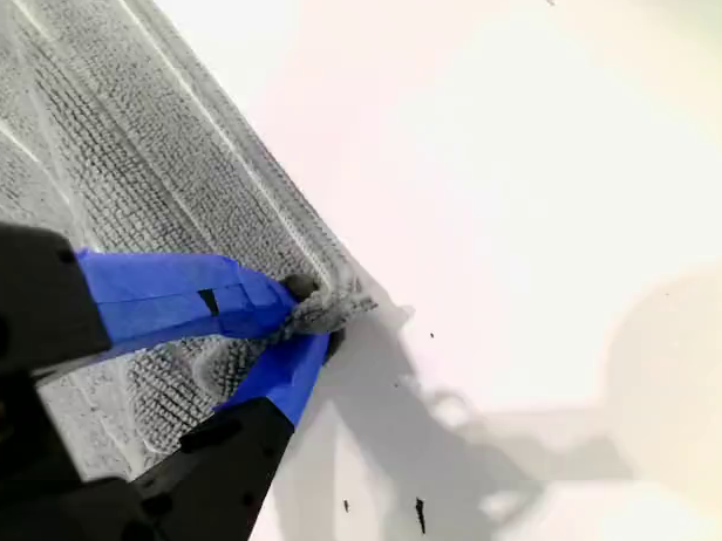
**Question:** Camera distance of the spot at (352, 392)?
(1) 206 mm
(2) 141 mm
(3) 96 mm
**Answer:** (2) 141 mm

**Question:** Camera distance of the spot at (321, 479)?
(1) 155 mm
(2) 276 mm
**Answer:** (1) 155 mm

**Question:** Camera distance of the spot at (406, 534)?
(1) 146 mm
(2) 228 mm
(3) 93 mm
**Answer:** (1) 146 mm

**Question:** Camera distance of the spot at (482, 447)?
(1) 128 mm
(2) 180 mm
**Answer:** (1) 128 mm

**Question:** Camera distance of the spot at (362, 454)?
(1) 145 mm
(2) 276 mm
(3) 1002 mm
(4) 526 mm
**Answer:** (1) 145 mm

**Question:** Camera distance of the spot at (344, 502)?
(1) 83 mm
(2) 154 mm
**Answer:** (2) 154 mm

